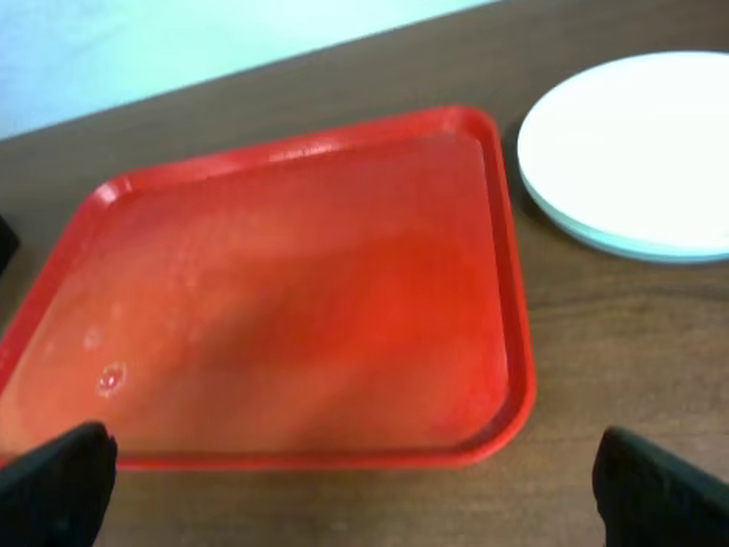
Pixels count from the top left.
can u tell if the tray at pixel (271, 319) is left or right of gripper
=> left
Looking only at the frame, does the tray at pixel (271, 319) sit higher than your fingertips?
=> yes
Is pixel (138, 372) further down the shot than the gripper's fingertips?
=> no
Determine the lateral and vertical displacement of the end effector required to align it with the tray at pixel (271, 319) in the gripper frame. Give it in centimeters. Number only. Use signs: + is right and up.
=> [-5.9, -11.3]
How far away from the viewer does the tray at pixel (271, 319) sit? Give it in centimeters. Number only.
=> 35.9
